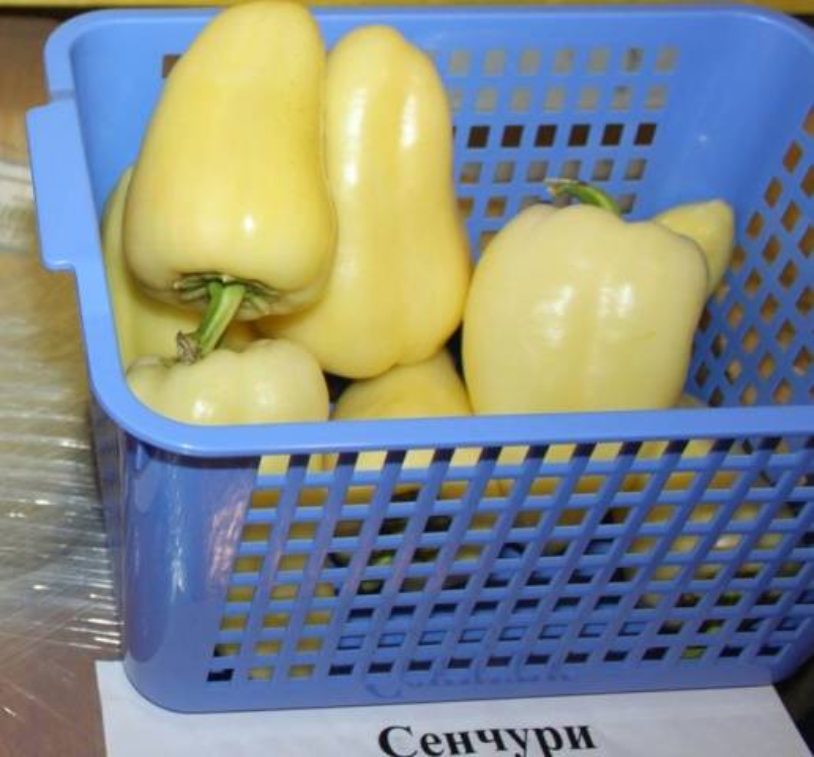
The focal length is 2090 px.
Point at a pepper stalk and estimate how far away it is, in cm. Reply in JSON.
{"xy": [212, 320], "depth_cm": 73.6}
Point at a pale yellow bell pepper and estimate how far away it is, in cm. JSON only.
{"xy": [387, 213], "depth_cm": 78.7}
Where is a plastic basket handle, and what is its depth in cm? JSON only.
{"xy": [60, 185], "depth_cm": 70.3}
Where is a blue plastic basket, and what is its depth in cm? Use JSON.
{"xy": [552, 513], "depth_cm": 71.6}
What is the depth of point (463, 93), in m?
0.873
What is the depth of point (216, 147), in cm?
73.6
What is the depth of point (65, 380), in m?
0.878
